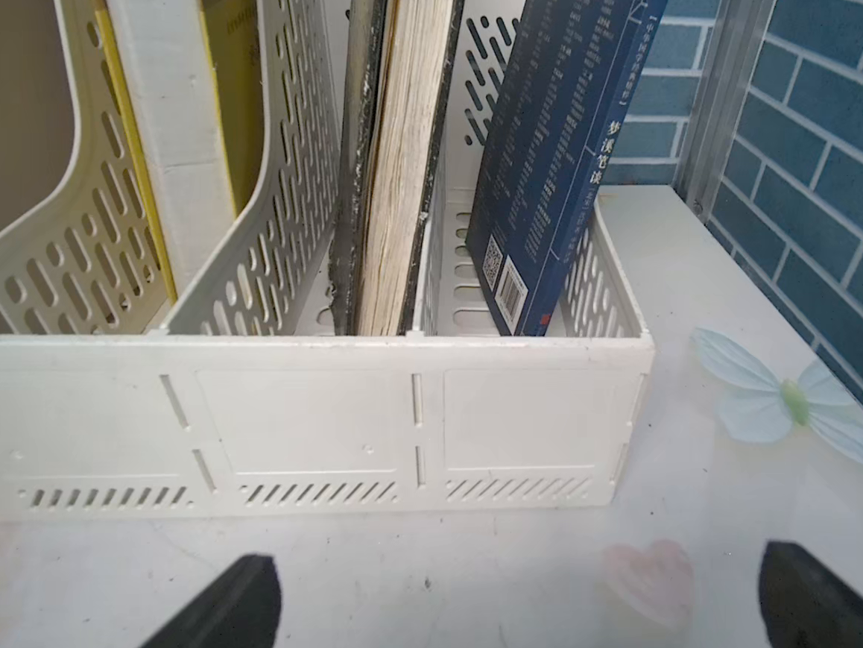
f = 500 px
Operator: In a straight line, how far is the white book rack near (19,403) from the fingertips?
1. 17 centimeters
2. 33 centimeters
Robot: 1
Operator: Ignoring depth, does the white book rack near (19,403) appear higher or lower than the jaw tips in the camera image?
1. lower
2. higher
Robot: 2
